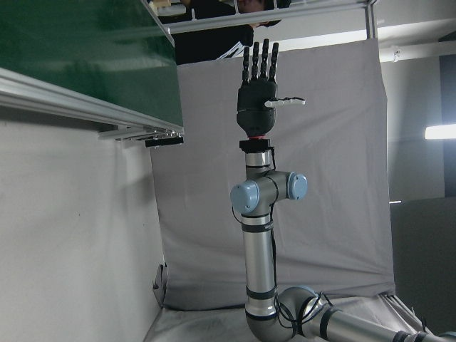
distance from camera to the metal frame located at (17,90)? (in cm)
28.2 cm.
